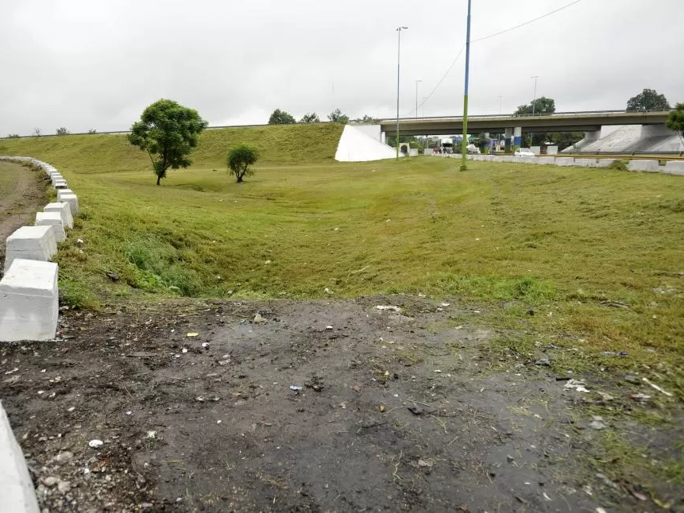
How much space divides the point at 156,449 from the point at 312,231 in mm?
12849

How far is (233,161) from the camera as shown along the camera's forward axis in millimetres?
31629

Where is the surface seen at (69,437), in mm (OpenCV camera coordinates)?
(-1776, 1183, 2872)

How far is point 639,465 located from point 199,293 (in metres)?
7.91

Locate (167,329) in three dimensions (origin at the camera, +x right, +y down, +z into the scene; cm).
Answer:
(-193, 81, 490)

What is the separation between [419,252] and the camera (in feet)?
34.0

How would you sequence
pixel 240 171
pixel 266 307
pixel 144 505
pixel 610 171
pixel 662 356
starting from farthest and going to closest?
pixel 240 171 > pixel 610 171 > pixel 266 307 > pixel 662 356 > pixel 144 505

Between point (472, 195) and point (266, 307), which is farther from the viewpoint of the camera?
point (472, 195)

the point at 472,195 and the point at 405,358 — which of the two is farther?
the point at 472,195

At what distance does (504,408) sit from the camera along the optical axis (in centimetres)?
345

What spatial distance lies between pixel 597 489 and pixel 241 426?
87.6 inches

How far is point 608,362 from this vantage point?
405cm

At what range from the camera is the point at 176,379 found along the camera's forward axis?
3.75m

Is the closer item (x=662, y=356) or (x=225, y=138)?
(x=662, y=356)

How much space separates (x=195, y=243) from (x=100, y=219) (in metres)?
2.51

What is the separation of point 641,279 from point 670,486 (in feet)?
14.6

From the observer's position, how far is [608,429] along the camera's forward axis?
312 cm

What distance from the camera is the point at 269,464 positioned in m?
2.80

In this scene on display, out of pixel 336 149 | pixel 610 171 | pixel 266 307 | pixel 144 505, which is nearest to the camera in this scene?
pixel 144 505

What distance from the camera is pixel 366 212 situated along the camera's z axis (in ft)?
59.4

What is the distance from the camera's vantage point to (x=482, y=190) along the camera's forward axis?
17.8 meters

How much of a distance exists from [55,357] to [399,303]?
4156 millimetres

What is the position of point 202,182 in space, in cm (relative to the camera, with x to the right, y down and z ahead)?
(-1000, -534, 3203)
